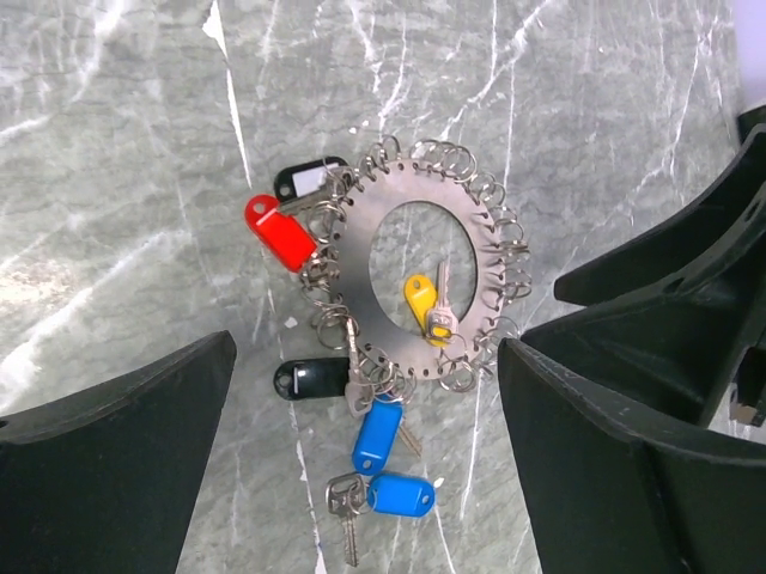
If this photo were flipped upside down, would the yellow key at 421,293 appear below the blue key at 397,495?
Yes.

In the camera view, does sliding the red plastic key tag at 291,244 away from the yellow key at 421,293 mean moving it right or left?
Left.

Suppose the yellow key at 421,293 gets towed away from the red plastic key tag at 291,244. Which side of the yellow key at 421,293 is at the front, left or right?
Right.

